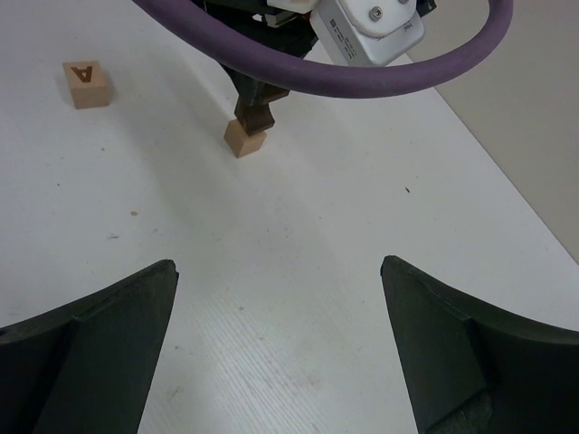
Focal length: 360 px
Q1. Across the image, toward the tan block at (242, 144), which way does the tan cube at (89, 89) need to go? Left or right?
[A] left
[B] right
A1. B

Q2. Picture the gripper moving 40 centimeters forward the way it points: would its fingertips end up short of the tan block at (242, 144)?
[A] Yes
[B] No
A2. B

